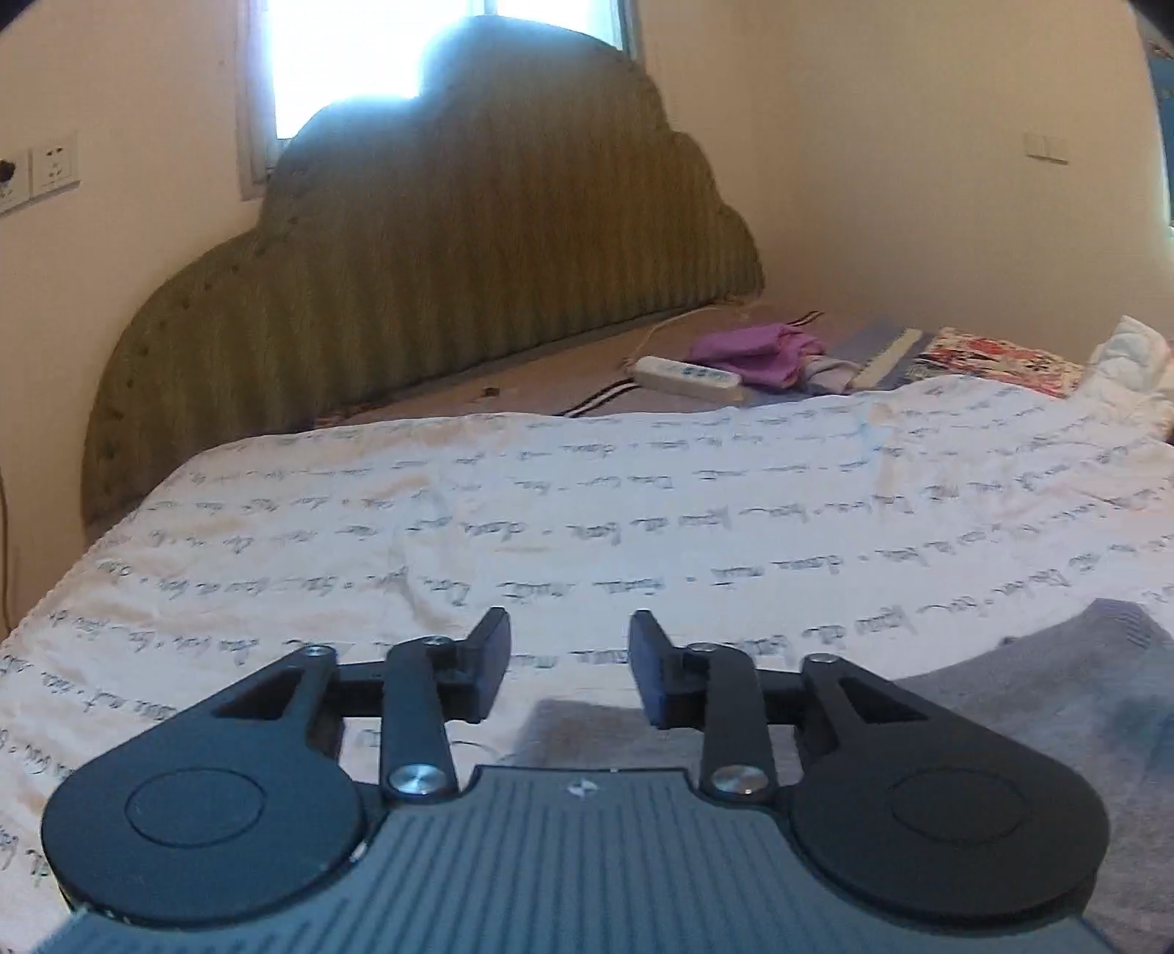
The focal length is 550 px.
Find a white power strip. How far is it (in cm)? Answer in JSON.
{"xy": [685, 375], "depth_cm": 81.9}
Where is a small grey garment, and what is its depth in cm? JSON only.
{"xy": [1026, 704], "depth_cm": 20.1}
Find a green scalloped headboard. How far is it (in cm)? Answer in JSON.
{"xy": [441, 277], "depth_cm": 90.4}
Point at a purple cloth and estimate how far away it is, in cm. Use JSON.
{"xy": [756, 351], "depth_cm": 86.1}
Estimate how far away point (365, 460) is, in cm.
51.8
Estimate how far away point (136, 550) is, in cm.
37.3
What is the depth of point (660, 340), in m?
1.135
